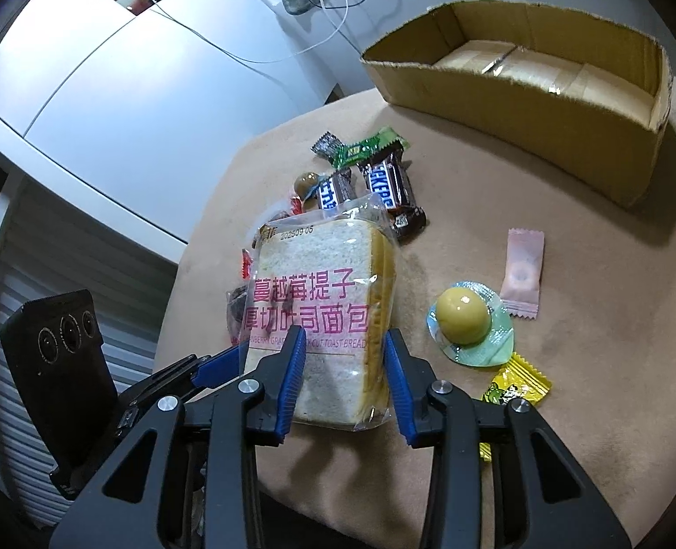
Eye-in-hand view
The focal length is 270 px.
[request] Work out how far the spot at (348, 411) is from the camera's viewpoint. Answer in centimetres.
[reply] 10.7 centimetres.
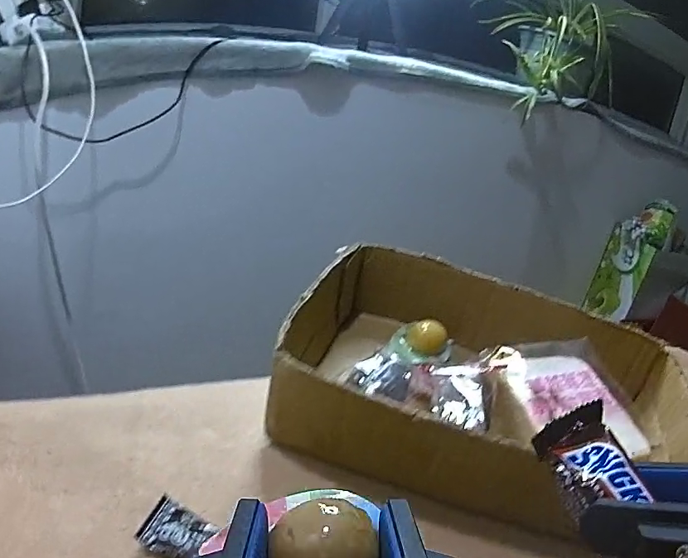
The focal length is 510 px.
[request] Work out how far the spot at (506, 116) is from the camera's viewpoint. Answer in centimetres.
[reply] 73.3 centimetres.
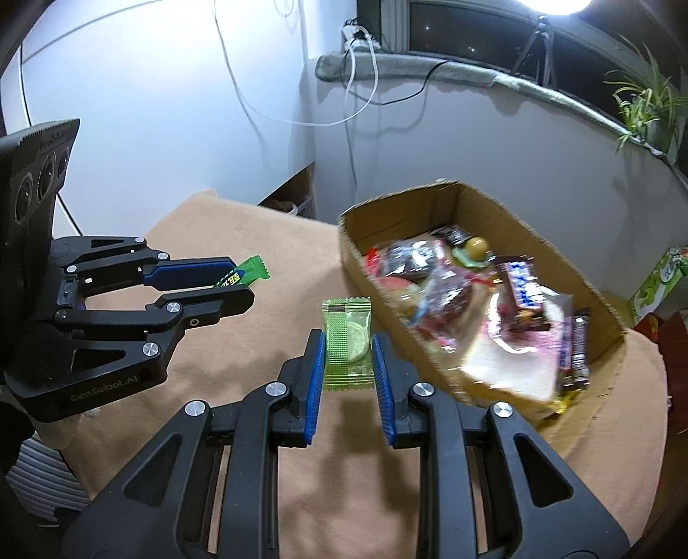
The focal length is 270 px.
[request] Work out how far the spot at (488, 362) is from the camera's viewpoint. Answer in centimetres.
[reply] 16.1 centimetres.
